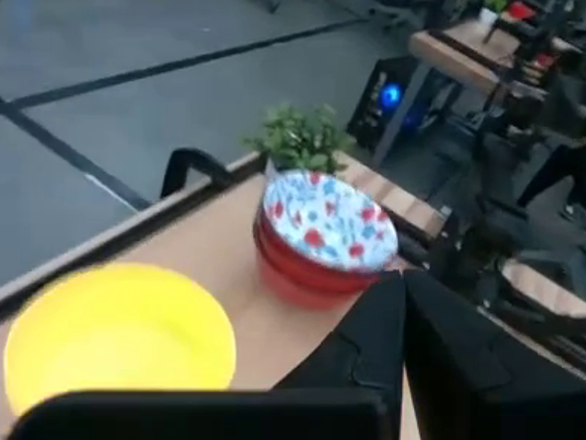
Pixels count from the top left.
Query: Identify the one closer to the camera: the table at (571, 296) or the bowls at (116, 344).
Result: The bowls is in front.
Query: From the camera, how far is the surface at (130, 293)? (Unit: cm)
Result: Its depth is about 34.5 centimetres.
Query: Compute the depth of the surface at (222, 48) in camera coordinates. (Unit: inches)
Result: Roughly 122.5 inches.
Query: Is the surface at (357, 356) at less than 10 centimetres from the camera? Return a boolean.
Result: True
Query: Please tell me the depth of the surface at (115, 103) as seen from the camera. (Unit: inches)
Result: Looks like 92.1 inches.
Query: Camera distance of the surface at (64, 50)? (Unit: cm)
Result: Roughly 253.7 centimetres from the viewpoint.
